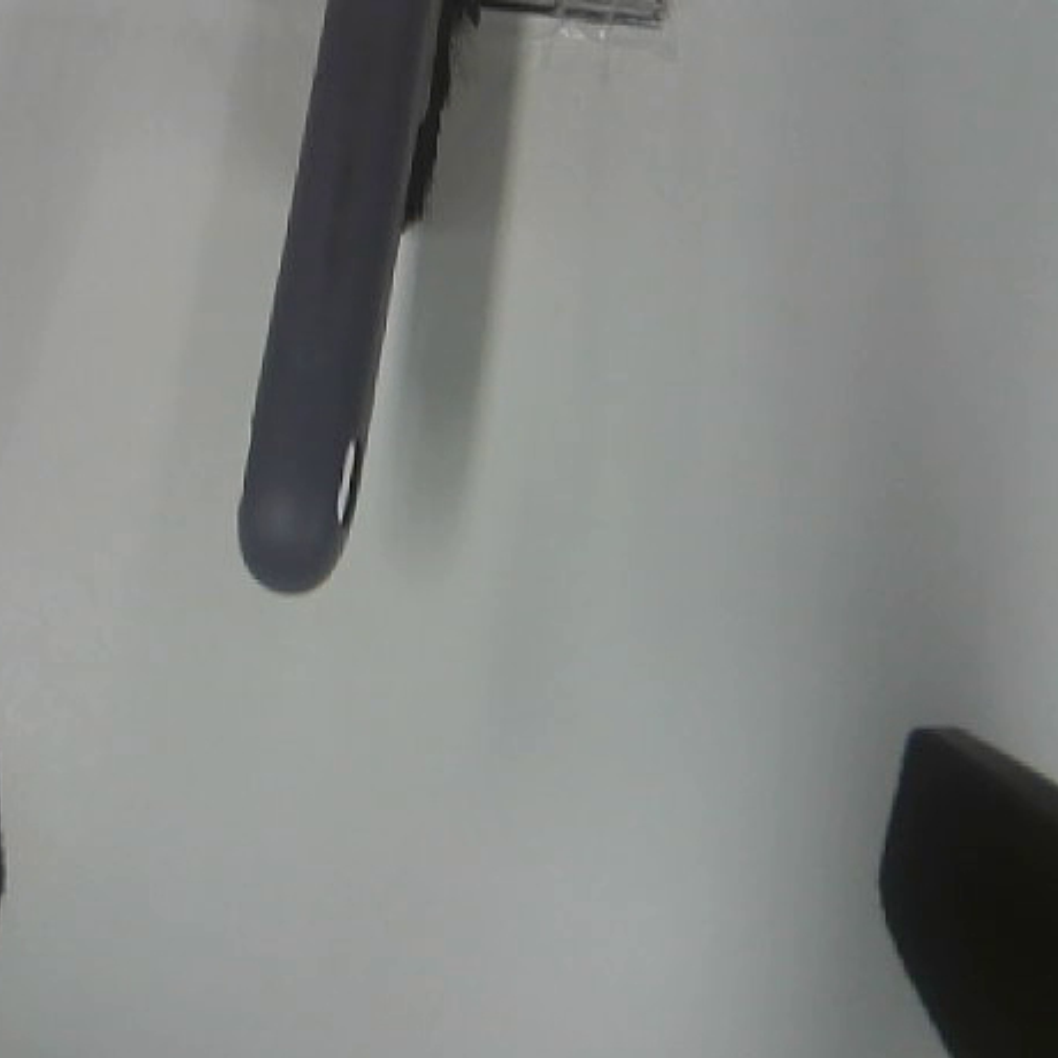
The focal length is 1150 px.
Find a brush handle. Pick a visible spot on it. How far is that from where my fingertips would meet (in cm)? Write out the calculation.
Where the fingertips would meet: at (446, 811), depth ≈ 12.0 cm
Brush handle: at (376, 63), depth ≈ 28.9 cm
Forward = object depth - fingertip depth = 28.9 - 12.0 = 16.9 cm
Right of the fingertips ≈ -1.7 cm
Down from the fingertips ≈ -14.3 cm
Straight-line distance = √(forward² + right² + down²) = √(16.9² + (-1.7)² + (-14.3)²) = 22.2 cm
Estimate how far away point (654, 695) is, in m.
0.403
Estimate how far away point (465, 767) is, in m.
0.397
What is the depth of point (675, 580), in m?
0.407
